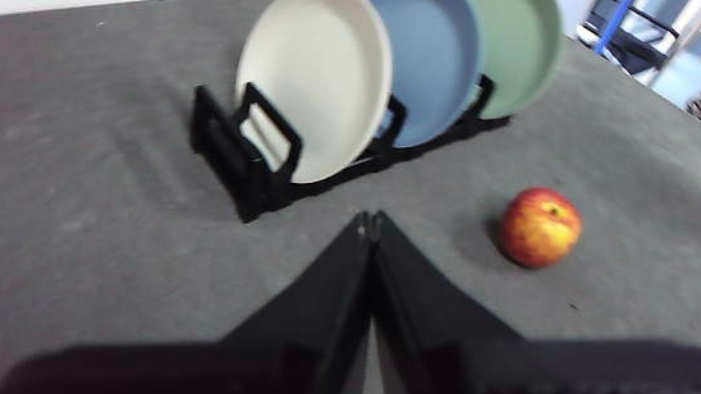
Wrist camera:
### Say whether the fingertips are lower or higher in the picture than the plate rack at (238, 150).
Lower

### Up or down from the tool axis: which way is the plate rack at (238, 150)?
Down

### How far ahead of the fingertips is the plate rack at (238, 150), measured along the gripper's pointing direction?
36.7 centimetres

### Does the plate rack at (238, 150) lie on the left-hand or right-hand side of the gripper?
Left

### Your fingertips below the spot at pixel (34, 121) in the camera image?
Yes

